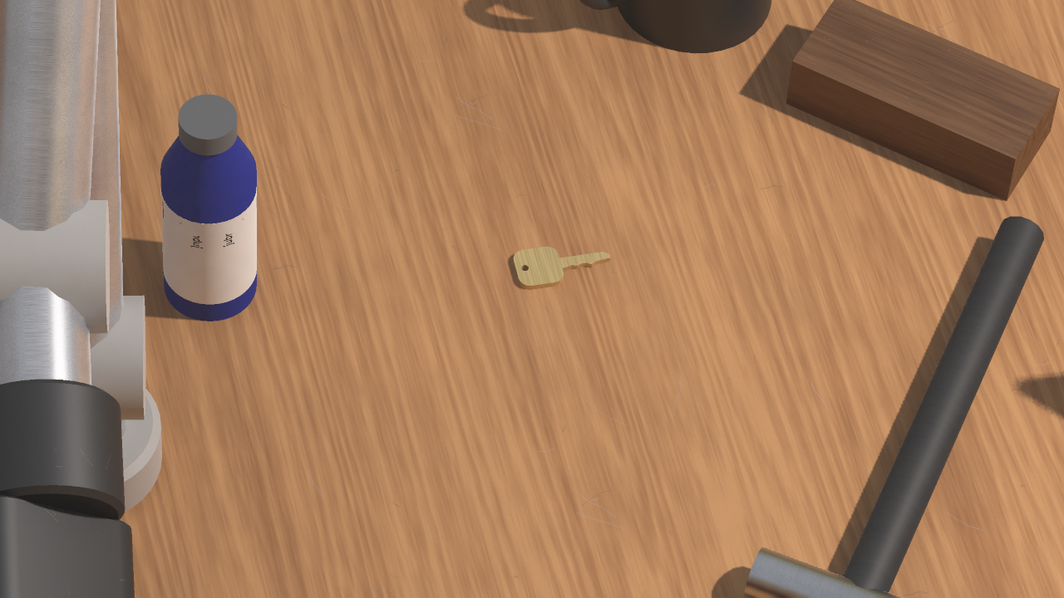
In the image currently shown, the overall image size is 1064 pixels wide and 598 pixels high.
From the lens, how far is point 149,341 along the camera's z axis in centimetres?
234.9

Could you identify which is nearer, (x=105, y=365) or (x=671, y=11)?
(x=105, y=365)

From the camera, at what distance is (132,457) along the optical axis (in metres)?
2.26

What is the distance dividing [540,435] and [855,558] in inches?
7.21

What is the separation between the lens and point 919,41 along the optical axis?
245.4 cm

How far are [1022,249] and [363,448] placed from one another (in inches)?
14.69

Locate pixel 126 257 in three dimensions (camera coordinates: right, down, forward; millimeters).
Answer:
(-218, -22, 2382)

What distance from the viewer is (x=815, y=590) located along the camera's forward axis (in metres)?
2.24

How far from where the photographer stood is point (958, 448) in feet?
7.65

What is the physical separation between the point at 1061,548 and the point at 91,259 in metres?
0.56

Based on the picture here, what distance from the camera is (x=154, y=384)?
2.33 meters

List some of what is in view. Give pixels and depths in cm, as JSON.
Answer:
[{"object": "block", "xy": [922, 96], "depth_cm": 243.0}]

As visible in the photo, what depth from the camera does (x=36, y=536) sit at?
6.556ft

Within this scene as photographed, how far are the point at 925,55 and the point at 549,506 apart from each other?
0.35 metres

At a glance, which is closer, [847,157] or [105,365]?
[105,365]

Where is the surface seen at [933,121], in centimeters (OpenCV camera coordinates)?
(21.9, -9.7, 242.0)

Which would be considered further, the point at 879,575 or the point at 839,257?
the point at 839,257

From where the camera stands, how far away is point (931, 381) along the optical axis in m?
2.33
